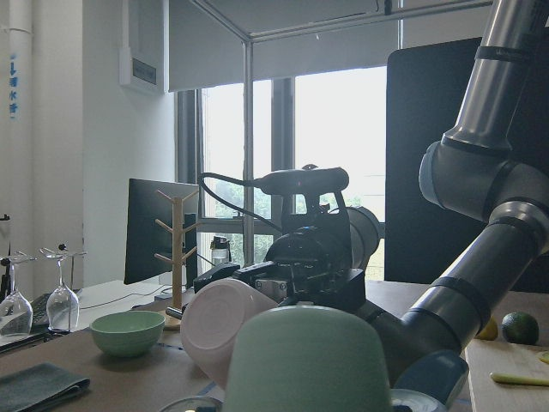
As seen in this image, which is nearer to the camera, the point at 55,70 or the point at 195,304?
the point at 195,304

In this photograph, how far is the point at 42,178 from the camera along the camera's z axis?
2.448 meters

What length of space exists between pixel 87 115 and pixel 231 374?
2622mm

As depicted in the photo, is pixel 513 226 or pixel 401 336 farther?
pixel 513 226

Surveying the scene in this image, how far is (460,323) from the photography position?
41.9cm

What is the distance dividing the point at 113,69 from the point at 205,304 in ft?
8.967

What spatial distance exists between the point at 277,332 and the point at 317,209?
0.999 feet

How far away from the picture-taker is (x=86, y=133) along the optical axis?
240.9 cm

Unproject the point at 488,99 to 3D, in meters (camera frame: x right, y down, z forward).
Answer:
(0.314, -0.160, 0.586)

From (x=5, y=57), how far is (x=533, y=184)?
288.5cm

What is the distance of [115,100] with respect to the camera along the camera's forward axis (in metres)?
2.634

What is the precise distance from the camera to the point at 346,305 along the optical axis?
14.64 inches

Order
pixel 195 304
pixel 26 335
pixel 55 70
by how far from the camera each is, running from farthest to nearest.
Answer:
1. pixel 55 70
2. pixel 26 335
3. pixel 195 304

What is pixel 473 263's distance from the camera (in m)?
0.467

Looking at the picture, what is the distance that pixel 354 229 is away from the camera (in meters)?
0.472

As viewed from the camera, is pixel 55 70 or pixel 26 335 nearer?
pixel 26 335

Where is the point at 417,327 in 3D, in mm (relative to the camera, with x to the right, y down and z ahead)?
(145, 121, 407)

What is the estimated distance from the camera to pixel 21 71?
7.801 ft

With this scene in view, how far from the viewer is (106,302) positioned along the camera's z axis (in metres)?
1.457

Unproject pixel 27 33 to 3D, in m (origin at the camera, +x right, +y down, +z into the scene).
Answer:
(-1.488, -1.056, 2.388)

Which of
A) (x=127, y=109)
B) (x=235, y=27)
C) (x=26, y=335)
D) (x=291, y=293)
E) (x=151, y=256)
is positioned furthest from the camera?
(x=127, y=109)

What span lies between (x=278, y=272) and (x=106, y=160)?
97.53 inches

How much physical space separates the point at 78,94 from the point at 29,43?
0.458 meters
